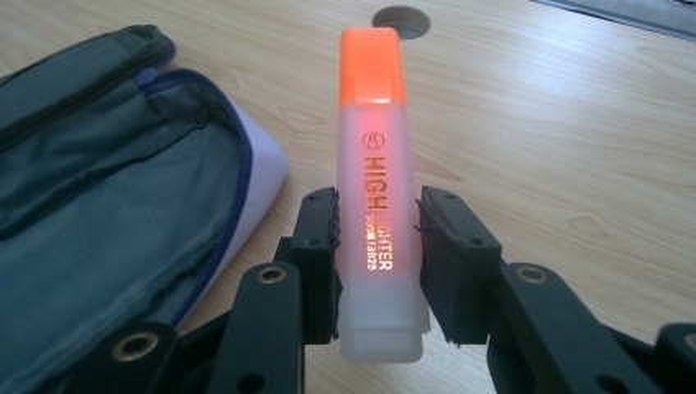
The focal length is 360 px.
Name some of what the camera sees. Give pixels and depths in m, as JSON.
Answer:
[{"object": "highlighter", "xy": [376, 204], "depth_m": 0.091}, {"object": "case", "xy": [105, 189], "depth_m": 0.208}]

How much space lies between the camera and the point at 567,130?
9.33 inches

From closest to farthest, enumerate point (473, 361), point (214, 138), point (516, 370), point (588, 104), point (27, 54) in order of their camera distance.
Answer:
point (516, 370) → point (473, 361) → point (214, 138) → point (588, 104) → point (27, 54)

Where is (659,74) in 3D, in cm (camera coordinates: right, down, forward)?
(23.1, -9.0, 26.3)

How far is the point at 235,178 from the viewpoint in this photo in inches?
7.97

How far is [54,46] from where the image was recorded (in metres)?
0.293

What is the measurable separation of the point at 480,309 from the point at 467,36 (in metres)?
0.275

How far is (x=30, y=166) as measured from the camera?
0.203m

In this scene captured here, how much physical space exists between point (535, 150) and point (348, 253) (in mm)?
192

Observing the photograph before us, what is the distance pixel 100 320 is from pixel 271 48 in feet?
0.730

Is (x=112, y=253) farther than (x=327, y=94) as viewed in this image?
No

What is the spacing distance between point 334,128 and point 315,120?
1.5cm

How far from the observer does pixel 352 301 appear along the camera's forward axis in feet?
0.267

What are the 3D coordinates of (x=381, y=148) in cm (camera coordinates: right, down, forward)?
(0.9, -1.3, 9.8)

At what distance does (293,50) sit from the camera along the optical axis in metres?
0.286

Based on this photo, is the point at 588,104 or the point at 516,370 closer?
the point at 516,370

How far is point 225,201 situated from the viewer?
0.637 feet

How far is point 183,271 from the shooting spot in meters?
0.173
